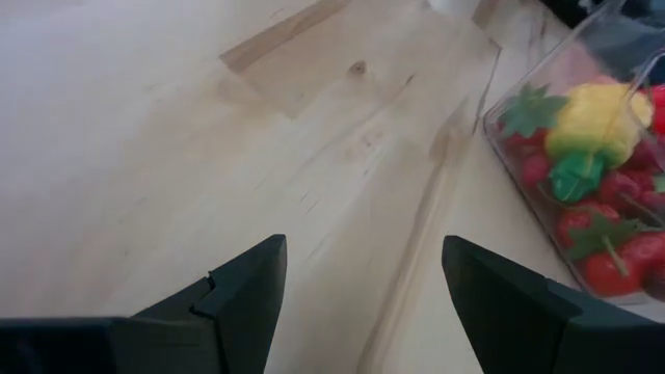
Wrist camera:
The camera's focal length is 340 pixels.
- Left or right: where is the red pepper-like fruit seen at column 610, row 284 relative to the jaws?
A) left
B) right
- B
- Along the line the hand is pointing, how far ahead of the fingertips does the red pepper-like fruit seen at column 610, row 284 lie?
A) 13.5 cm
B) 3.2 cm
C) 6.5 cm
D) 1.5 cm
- C
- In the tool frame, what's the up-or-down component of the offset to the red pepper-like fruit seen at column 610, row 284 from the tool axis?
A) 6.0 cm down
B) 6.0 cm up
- A
